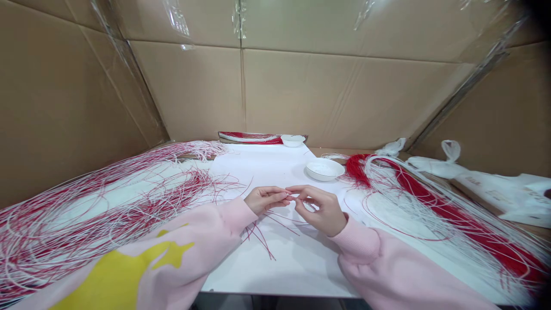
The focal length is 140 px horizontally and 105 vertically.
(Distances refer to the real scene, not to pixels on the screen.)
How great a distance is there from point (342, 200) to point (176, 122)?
72.6 cm

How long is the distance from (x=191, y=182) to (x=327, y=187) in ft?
1.251

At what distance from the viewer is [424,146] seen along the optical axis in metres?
0.607

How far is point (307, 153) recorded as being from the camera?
0.588m

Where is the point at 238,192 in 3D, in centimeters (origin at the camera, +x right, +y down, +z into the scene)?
(-8.1, 13.4, 35.6)

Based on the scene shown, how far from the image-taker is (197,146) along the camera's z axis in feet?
1.723

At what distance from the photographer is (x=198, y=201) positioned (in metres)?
0.315

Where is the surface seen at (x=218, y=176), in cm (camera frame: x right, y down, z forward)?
(-15.5, 8.9, 40.8)

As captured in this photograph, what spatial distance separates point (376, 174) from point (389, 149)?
27.3cm

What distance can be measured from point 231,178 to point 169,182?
0.543ft

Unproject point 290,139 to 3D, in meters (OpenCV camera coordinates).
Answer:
(0.099, -0.092, 0.642)

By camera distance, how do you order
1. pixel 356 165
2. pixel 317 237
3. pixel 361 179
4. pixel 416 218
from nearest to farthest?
1. pixel 317 237
2. pixel 416 218
3. pixel 361 179
4. pixel 356 165

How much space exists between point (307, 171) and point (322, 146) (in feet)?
0.960

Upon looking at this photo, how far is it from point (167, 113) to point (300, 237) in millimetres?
720

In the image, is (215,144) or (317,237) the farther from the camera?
(215,144)

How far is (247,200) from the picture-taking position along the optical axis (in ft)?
0.818

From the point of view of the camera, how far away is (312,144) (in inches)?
26.04

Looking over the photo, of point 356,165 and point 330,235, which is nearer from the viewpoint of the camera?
point 330,235

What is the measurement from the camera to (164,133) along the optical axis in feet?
2.012

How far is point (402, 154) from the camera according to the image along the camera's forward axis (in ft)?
2.246

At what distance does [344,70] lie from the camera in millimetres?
457

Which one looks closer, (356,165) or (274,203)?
(274,203)

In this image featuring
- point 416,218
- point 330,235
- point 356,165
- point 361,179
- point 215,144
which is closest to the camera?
point 330,235
